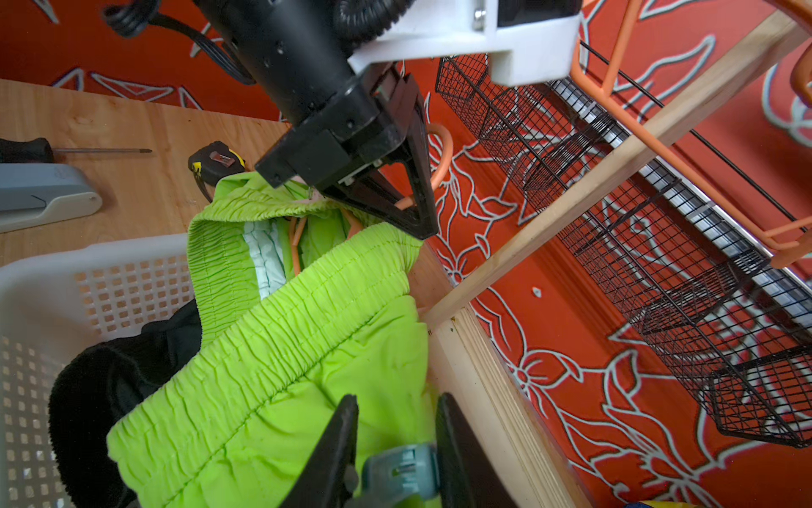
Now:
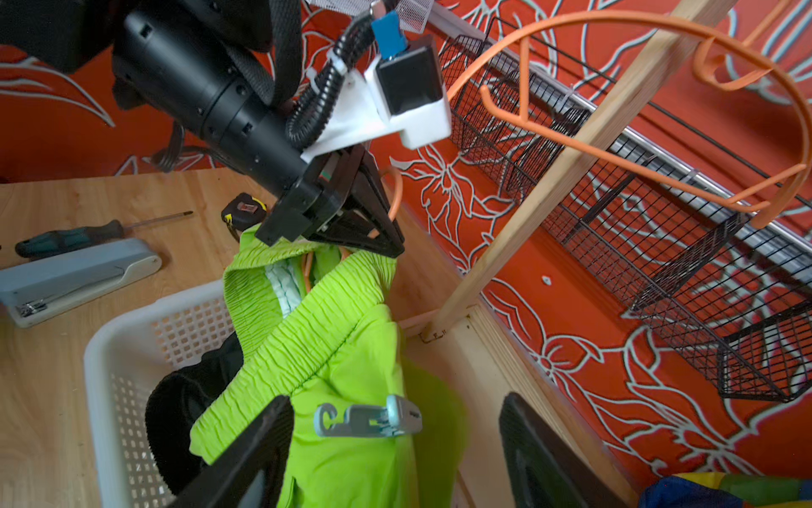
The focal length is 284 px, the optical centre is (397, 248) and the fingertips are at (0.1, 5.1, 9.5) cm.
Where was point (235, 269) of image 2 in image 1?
[207, 220]
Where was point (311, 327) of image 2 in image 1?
[307, 311]
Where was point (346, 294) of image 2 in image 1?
[362, 275]
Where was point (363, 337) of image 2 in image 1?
[380, 336]
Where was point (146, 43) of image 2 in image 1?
out of view
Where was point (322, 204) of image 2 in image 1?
[372, 134]
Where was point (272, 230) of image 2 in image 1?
[284, 163]
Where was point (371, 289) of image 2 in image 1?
[395, 274]
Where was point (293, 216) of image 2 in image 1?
[325, 146]
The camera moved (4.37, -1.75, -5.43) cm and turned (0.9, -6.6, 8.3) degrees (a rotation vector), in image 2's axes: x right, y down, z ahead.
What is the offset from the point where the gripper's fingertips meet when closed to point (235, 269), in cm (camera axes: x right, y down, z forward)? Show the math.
Match in image 1: (207, 220)
Lens distortion: small, but non-square pixels can throw off triangulation
Depth ≈ 29.9 cm
Right of the camera = (x − centre x) × depth ÷ focal length = (235 − 397) × 29.9 ÷ 284 = -17.1 cm
Down from the camera = (y − centre y) × depth ÷ focal length = (269 − 248) × 29.9 ÷ 284 = 2.2 cm
Offset = (right, down, depth) − fingertips = (-17.1, 2.2, 29.9) − (0.1, 5.1, 9.5) = (-17.2, -2.9, 20.4) cm
Between the fingers? no
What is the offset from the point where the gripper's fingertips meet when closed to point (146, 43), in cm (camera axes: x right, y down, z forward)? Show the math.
Match in image 1: out of view, so can't triangulate
Depth ≈ 14.7 cm
Right of the camera ≈ -13.0 cm
Down from the camera ≈ -9.9 cm
Offset = (right, down, depth) − fingertips = (-13.0, -9.9, 14.7) − (0.1, 5.1, 9.5) = (-13.1, -15.0, 5.2) cm
Between the fingers? no
